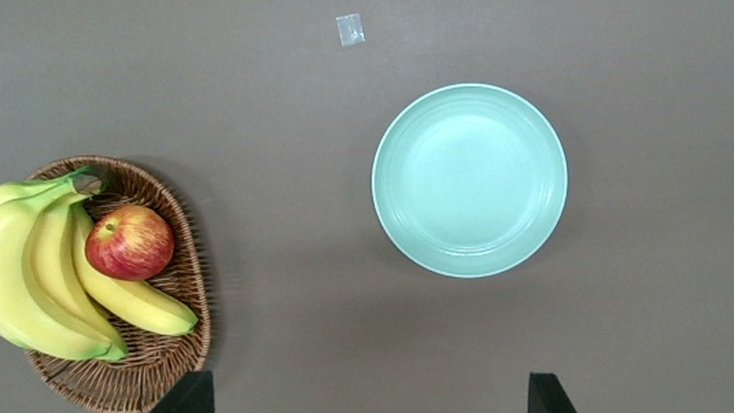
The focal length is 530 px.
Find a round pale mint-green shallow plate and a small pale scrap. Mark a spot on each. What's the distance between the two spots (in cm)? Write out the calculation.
Round pale mint-green shallow plate: at (471, 162), depth ≈ 55.6 cm
Small pale scrap: at (351, 33), depth ≈ 54.7 cm
Difference across the image ≈ 18.1 cm
Depth difference = 55.6 - 54.7 = 0.9 cm
Straight-line distance = √(difference across the image² + depth difference²) = √(18.1² + 0.9²) = 18.1 cm
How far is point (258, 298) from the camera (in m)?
0.58
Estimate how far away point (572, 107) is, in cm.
55.1
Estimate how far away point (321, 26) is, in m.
0.55
